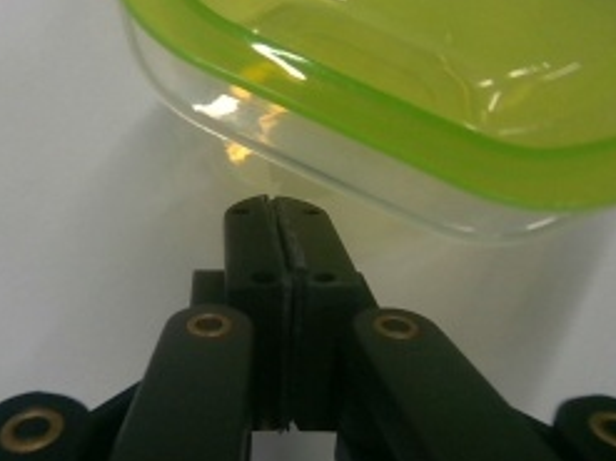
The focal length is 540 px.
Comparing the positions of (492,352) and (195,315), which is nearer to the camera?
(195,315)

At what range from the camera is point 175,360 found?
6.8 cm

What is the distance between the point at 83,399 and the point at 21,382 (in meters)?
0.013

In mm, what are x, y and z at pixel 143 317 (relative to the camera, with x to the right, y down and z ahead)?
(-35, 19, 111)

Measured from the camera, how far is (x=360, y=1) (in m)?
0.155

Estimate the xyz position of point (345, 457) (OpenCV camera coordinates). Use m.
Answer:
(0.005, 0.034, 0.082)

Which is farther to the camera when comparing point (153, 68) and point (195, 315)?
point (153, 68)

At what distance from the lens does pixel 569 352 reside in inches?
5.11

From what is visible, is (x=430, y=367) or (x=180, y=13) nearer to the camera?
(x=430, y=367)

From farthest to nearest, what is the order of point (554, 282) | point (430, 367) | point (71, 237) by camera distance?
1. point (554, 282)
2. point (71, 237)
3. point (430, 367)

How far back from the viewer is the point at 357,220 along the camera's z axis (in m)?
0.122

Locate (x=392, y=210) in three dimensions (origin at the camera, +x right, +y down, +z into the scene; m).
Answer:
(0.018, -0.004, 0.125)

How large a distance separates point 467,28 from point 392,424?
0.129 m

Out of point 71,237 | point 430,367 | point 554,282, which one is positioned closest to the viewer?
point 430,367

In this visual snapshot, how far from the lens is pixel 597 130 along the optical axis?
0.154 meters

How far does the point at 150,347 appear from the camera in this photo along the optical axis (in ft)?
0.357

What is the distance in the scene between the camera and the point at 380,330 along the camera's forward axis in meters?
0.079

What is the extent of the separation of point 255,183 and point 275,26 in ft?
0.179

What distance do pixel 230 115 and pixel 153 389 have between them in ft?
0.255

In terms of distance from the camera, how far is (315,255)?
9.4 centimetres

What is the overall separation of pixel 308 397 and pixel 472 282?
6.1 cm

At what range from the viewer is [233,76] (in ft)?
0.401
